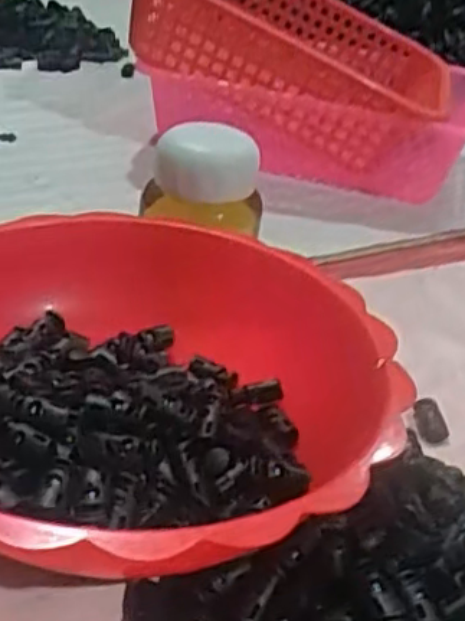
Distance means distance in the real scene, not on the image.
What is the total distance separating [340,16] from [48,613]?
2.211ft

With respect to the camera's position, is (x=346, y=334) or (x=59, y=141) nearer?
(x=346, y=334)

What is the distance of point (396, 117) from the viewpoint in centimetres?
65.7

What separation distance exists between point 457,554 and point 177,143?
0.280 metres

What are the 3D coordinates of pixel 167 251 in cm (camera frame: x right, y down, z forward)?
(-3.5, -3.2, 44.1)

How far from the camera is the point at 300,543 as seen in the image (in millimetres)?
332

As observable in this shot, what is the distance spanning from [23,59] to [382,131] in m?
0.423

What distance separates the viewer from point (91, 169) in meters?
0.685

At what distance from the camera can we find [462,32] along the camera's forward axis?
3.522ft

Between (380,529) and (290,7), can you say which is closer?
(380,529)

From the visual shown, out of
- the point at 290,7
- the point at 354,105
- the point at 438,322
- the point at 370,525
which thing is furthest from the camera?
the point at 290,7

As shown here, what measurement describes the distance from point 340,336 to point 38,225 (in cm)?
17.2

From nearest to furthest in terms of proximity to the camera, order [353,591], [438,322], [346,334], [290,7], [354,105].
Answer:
[353,591]
[346,334]
[438,322]
[354,105]
[290,7]

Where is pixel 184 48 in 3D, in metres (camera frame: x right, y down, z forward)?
(-0.040, -0.215, 0.676)

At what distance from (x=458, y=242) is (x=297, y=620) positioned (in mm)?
418

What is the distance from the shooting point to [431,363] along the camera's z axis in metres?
0.496

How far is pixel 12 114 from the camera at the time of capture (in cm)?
74.5

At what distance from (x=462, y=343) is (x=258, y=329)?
0.160 meters

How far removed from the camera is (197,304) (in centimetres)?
44.2

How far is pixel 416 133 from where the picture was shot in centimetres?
66.5

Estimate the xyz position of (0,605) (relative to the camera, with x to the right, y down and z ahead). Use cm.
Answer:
(-9.1, 11.5, 30.5)

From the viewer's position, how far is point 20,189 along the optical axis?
2.154 ft

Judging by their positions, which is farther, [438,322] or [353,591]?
[438,322]
